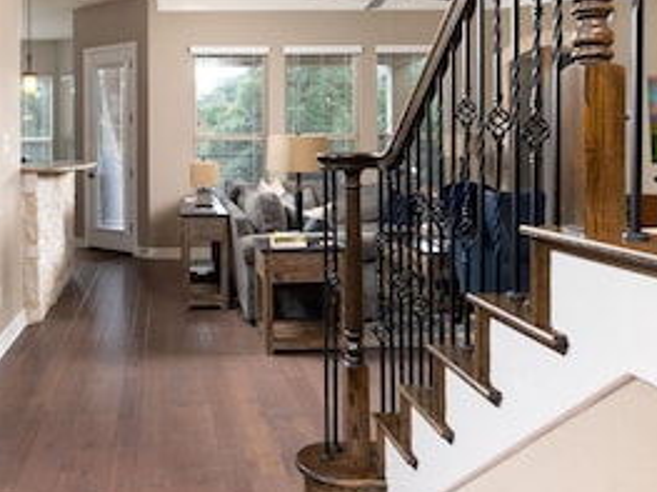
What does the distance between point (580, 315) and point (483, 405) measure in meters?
0.48

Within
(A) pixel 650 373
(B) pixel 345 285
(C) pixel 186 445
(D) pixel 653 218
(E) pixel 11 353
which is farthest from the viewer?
(D) pixel 653 218

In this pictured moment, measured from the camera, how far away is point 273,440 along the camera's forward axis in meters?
3.26

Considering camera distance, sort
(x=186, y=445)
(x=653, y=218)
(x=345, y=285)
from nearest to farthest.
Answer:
(x=345, y=285) < (x=186, y=445) < (x=653, y=218)

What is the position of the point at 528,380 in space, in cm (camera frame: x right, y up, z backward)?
(37, -25, -163)

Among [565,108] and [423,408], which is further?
[423,408]

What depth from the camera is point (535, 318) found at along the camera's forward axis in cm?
155

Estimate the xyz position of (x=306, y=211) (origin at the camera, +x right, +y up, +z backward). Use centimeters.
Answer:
(-24, 34, -699)

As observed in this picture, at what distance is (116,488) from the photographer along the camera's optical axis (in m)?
2.70

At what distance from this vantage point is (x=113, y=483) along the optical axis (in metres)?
2.74

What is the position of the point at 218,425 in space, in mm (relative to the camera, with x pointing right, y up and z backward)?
(-507, -787, -3369)

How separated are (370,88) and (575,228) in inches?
291

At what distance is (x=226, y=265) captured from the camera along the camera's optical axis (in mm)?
5884

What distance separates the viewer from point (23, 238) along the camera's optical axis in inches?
195

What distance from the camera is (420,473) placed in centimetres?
224

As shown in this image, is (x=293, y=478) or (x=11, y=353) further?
(x=11, y=353)

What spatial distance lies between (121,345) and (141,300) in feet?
4.50

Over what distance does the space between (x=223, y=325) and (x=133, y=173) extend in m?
3.59

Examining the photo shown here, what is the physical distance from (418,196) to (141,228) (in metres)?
6.35

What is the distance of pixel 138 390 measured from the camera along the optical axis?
12.3 ft

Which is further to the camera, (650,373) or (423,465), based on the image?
(423,465)

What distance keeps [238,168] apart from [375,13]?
236cm

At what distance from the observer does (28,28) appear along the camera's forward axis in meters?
8.81
